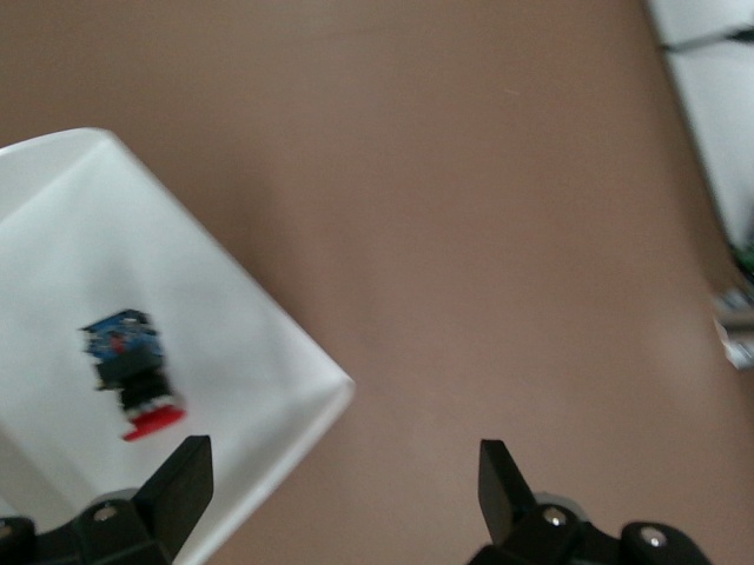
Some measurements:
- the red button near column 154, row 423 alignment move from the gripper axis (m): 0.138 left, then 0.049 down
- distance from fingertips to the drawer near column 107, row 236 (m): 0.262
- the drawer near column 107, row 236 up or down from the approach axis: up
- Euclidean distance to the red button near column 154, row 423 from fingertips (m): 0.200
